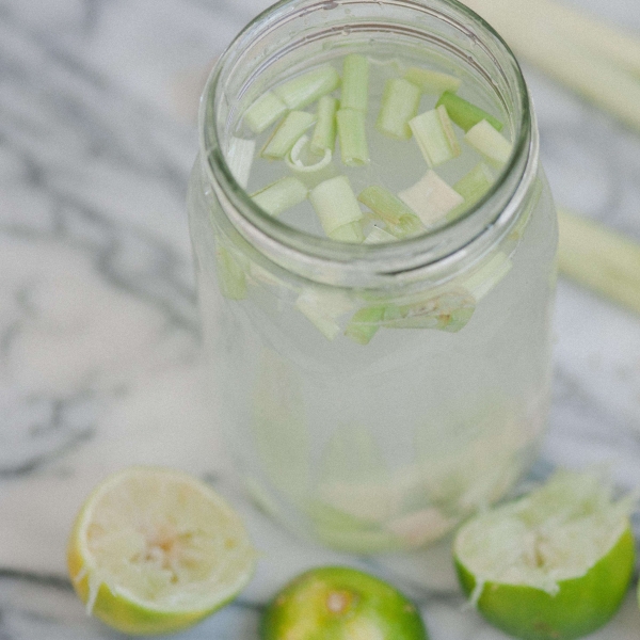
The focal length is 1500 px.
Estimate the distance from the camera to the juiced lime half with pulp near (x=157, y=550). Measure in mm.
approx. 437 mm
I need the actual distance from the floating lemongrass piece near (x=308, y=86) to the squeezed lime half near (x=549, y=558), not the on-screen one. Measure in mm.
approx. 150 mm
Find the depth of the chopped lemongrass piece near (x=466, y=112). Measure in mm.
approx. 374 mm
